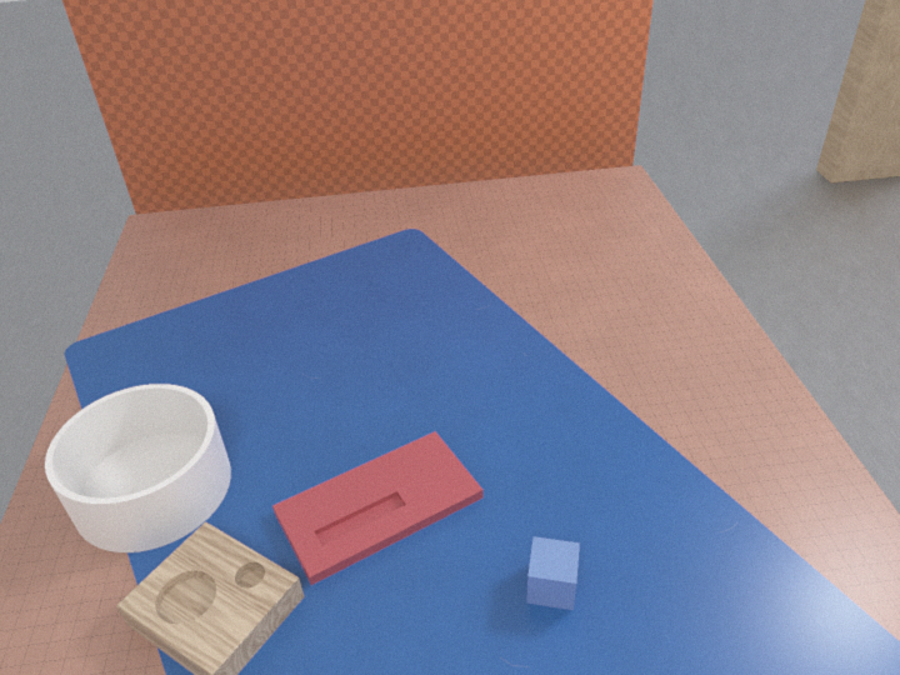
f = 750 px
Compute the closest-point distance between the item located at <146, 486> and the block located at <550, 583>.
approx. 8.5in
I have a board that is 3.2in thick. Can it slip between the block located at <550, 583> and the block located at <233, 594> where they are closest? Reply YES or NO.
YES
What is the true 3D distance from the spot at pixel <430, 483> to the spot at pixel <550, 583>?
approx. 4.5in
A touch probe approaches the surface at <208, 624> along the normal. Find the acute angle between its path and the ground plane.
approx. 90°
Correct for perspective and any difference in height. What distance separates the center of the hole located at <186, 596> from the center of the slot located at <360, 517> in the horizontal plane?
approx. 4.5in
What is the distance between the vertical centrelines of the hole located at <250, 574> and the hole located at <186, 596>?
approx. 1.5in
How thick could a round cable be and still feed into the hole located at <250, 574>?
approx. 0.7in
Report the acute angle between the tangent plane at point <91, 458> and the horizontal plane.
approx. 90°
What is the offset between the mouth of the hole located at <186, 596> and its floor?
approx. 0.3in
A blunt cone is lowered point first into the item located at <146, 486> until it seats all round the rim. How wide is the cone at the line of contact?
approx. 3.9in
